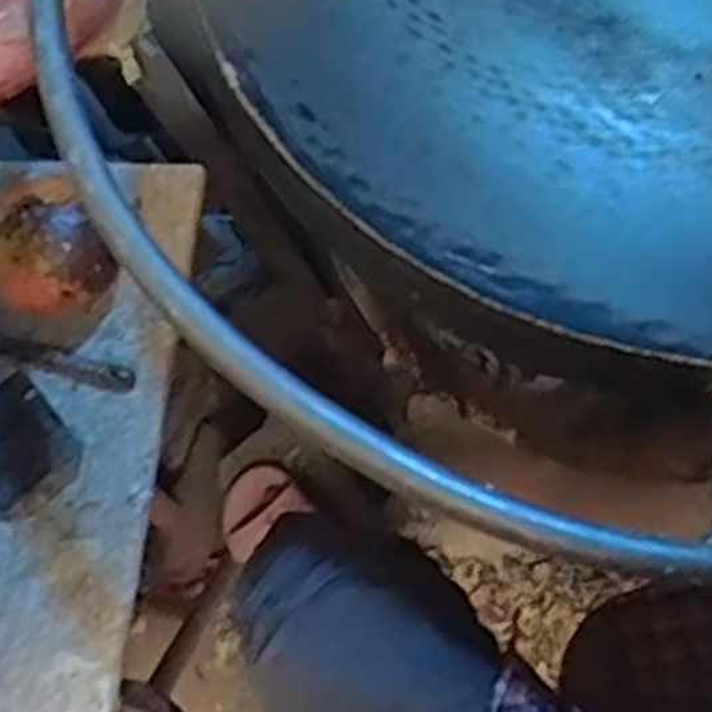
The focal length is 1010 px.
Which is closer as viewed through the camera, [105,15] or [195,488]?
[105,15]

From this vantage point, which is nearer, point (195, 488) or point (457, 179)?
point (457, 179)

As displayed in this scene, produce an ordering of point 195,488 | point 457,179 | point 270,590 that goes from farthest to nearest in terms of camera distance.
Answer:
point 195,488, point 270,590, point 457,179

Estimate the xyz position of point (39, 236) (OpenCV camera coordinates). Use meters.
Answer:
(-0.197, -0.079, 0.682)

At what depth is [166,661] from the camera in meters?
1.231

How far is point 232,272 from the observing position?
133.2 centimetres

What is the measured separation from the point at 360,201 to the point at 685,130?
0.557 ft

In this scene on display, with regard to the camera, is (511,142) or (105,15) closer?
(511,142)

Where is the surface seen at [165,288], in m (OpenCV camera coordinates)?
(-0.090, -0.035, 0.514)

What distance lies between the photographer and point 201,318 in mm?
508

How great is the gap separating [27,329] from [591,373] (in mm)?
409

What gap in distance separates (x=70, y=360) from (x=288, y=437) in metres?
0.499

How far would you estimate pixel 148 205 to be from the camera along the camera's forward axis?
0.753m

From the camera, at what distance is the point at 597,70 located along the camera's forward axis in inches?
19.93

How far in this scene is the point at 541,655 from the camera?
1.243 m

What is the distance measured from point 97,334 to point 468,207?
0.335m

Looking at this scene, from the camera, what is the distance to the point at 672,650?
2.407ft

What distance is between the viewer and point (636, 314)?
468 millimetres

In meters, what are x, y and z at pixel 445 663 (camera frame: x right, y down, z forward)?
(0.053, 0.169, 0.594)

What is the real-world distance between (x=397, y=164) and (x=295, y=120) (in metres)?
0.061

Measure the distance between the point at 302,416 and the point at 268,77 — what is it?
0.183m

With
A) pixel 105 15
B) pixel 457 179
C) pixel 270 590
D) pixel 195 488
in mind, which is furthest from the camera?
pixel 195 488

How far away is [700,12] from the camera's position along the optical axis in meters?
0.515
